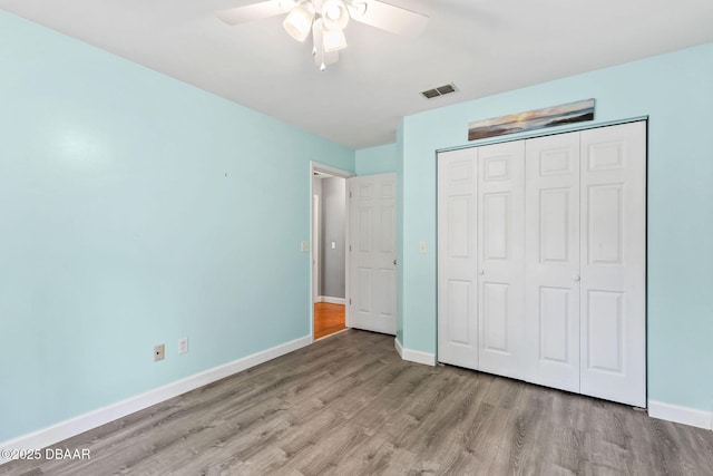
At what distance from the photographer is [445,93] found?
271 cm

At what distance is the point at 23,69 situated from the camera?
71.8 inches

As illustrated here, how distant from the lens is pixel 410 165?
3.23 meters

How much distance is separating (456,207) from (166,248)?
8.28 ft

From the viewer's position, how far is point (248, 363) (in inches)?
119

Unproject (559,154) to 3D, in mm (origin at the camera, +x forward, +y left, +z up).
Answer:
(2529, -1637, 673)

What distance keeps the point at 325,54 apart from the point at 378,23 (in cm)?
33

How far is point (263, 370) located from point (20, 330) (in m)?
1.73

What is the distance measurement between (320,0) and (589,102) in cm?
215

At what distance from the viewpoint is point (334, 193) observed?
598 cm

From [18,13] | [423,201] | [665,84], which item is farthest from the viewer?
[423,201]

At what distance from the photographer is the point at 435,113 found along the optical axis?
308cm

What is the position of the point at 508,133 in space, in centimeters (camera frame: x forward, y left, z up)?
(272, -132, 91)

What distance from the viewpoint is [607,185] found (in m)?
2.35

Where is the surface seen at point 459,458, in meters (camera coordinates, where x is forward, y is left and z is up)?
(1.78, -0.58, -1.25)

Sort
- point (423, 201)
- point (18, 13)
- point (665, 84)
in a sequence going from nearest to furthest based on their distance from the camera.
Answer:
point (18, 13)
point (665, 84)
point (423, 201)

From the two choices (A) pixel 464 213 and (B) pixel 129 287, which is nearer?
(B) pixel 129 287

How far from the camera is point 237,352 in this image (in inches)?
116

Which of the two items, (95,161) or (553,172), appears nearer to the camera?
(95,161)

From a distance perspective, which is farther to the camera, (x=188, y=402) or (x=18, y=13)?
(x=188, y=402)

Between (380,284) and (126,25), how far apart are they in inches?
134

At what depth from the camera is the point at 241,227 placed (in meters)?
2.99

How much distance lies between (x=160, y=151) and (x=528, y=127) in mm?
2963
